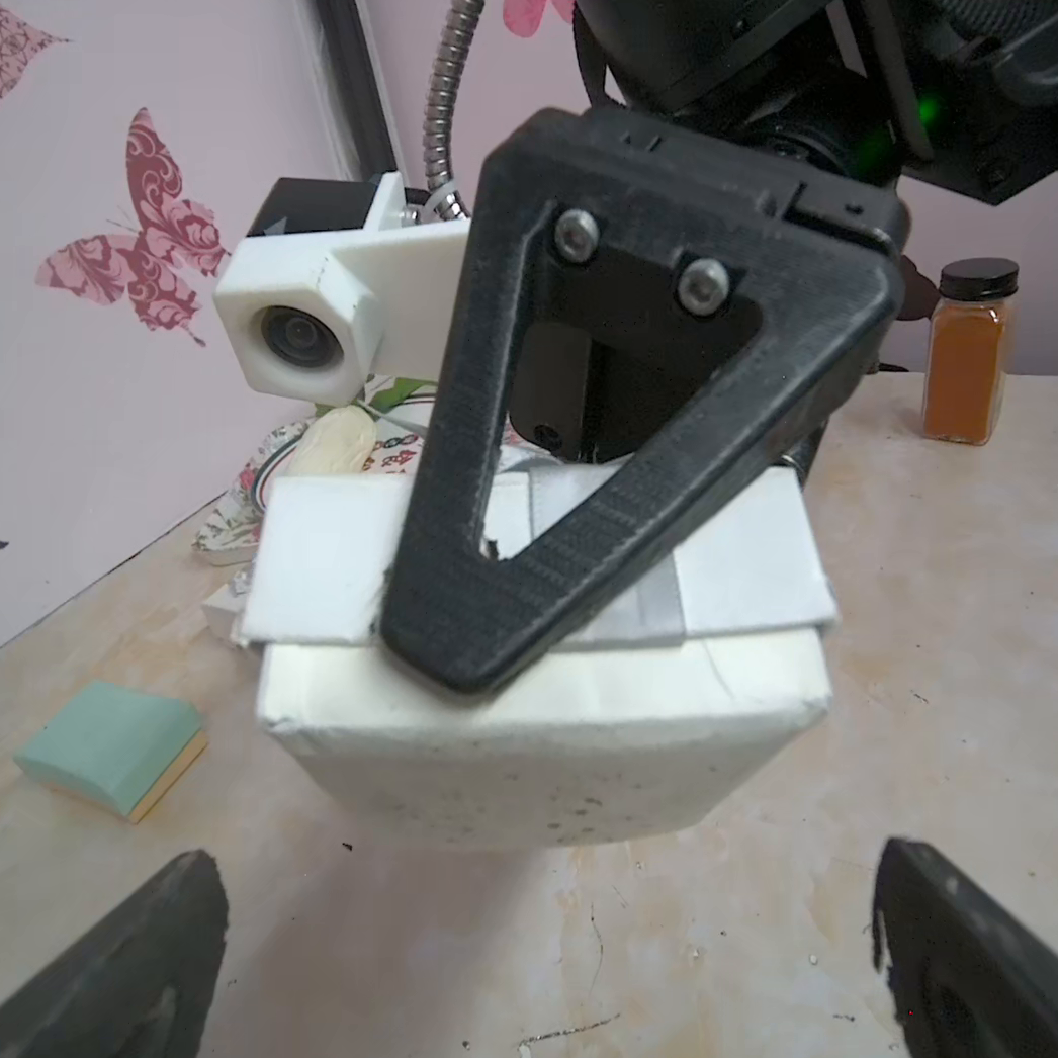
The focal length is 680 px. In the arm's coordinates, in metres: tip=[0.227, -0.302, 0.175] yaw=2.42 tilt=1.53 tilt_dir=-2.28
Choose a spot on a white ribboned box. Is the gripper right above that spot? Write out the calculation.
White ribboned box: pixel (606, 750)
Going straight down, the gripper lands at: (544, 885)
Gap right in the picture ≈ 0.013 m
Gap up in the picture ≈ -0.001 m
Picture right, in the arm's axes = (cos(yaw), sin(yaw)) = (cos(2.42), sin(2.42)) = (-0.751, 0.661)
Picture up, in the arm's axes = (-sin(yaw), cos(yaw)) = (-0.661, -0.751)
Move = gap right × picture right + gap up × picture up = 0.013 × (-0.751, 0.661) + (-0.001) × (-0.661, -0.751) = (-0.009, 0.009) m
Target = tip + move = (0.227, -0.302) + (-0.009, 0.009) = (0.218, -0.293) m
Length of the move = √((-0.009)² + 0.009²) = 0.013 m
Lined up (within 0.02 m)? 0.013 < 0.02, so yes
